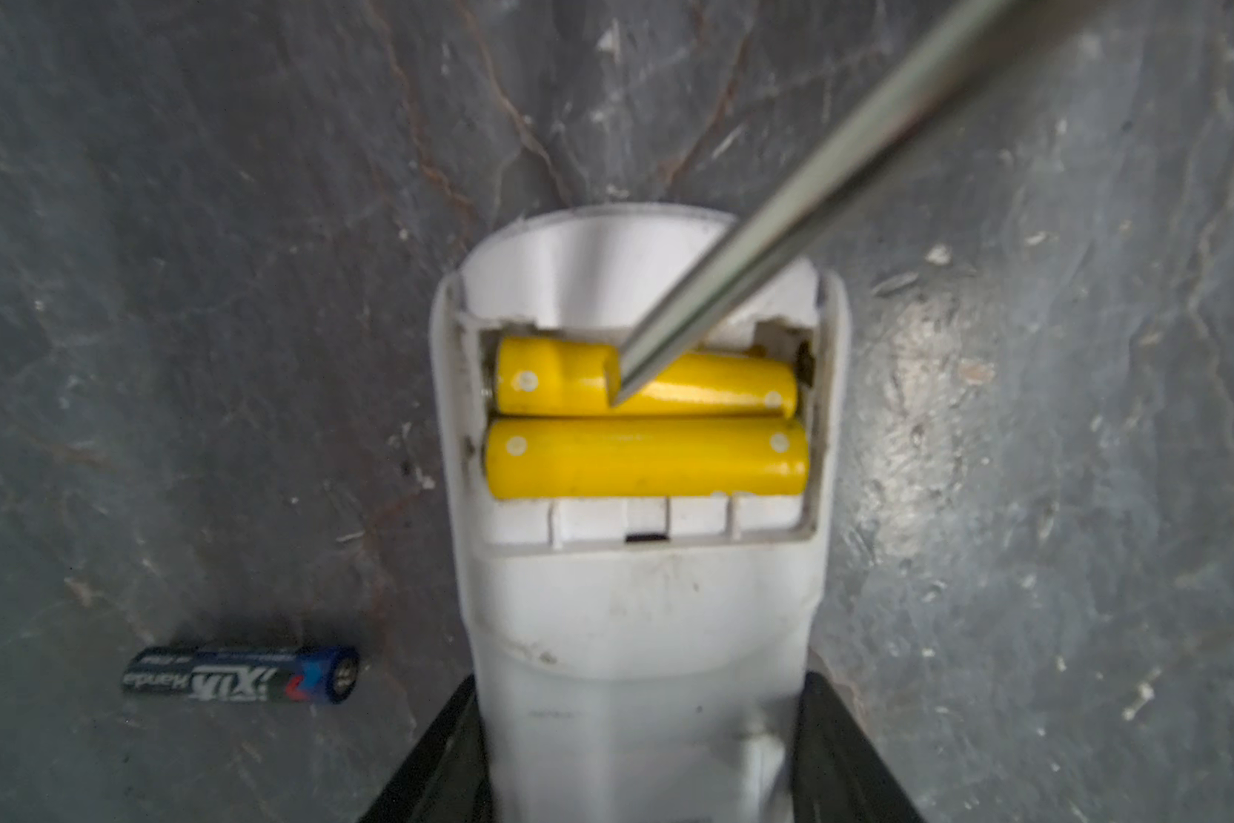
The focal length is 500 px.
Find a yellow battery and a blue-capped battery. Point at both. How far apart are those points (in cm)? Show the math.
Yellow battery: pixel (650, 454), depth ≈ 6.9 cm
Blue-capped battery: pixel (215, 674), depth ≈ 9.6 cm
Offset in the image plane ≈ 9.4 cm
Depth offset = 9.6 - 6.9 = 2.7 cm
Straight-line distance = √(offset in the image plane² + depth offset²) = √(9.4² + 2.7²) = 9.8 cm
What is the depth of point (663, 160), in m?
0.08
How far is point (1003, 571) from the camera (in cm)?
9.3
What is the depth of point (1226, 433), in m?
0.08
